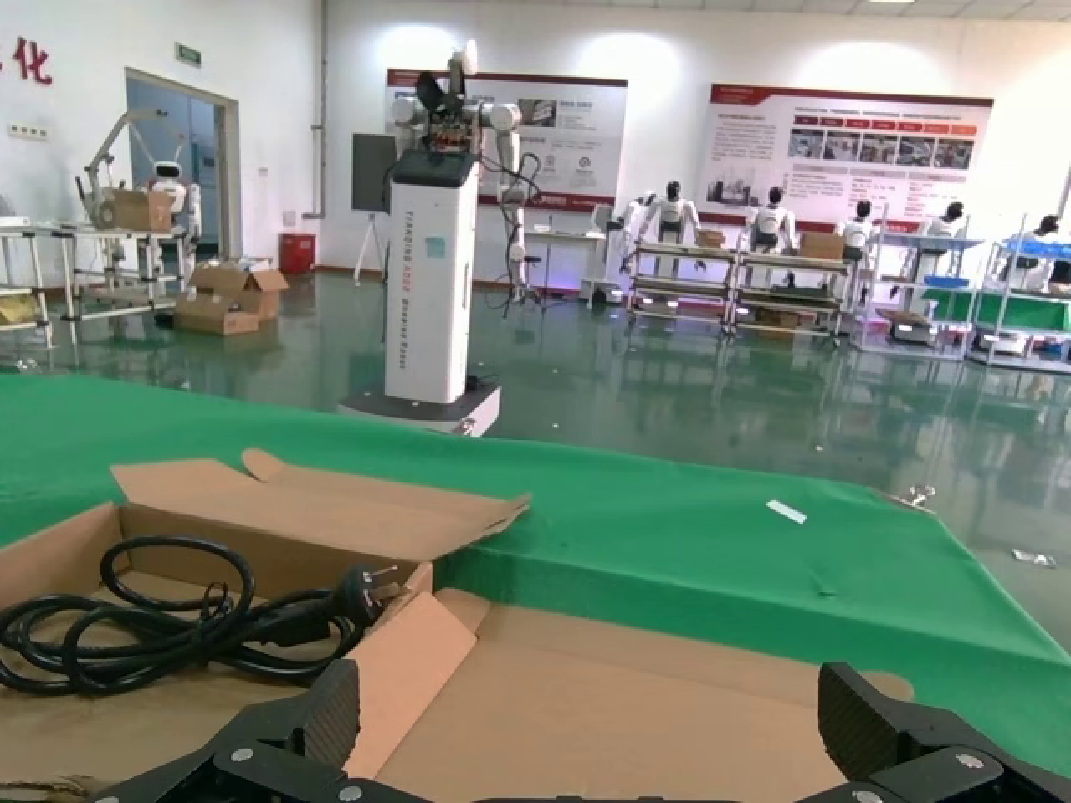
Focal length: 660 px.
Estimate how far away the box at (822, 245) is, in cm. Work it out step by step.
True size ≈ 33.8 cm
Endpoints: (802, 244), (842, 247)
Size in the image = √((842 - 802)² + (247 - 244)²) = 40 px
Distance = focal length · true size / size in the image = 660 · 33.8 / 40 = 557.7 cm
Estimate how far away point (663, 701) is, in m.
0.384
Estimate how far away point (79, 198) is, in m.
4.844
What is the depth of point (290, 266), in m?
6.784
